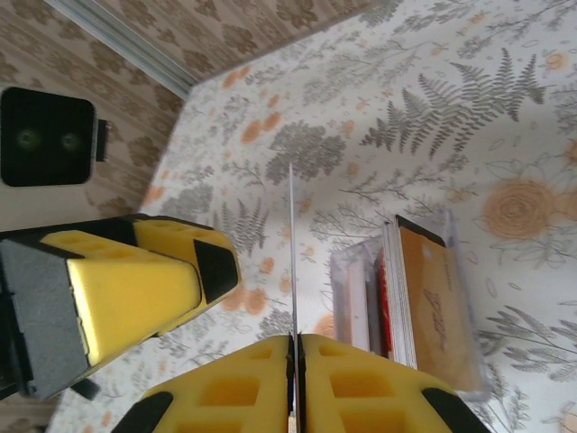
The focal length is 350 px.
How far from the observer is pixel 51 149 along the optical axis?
15.6cm

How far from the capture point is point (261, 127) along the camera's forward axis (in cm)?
50.3

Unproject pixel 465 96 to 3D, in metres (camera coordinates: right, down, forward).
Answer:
(0.151, -0.103, 0.303)

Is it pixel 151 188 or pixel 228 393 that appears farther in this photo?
pixel 151 188

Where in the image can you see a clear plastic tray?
(463,297)

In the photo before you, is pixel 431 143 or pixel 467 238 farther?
pixel 431 143

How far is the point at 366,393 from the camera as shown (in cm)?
7.2

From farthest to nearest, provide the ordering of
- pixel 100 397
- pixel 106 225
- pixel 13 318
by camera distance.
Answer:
pixel 100 397 → pixel 106 225 → pixel 13 318

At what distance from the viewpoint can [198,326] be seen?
1.392 ft

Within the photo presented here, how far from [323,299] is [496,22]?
293 millimetres

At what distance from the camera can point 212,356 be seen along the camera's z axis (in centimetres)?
38.7

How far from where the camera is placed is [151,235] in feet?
0.54

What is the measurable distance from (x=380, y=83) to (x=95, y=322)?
35.9 centimetres

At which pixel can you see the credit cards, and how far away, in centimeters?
(424, 307), 19.1 centimeters

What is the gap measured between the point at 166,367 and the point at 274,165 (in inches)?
11.25

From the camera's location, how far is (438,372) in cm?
17.7

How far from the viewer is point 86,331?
0.11m

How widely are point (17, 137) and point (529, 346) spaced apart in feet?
0.94

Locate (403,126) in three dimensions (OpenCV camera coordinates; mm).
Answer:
(107, -85, 335)
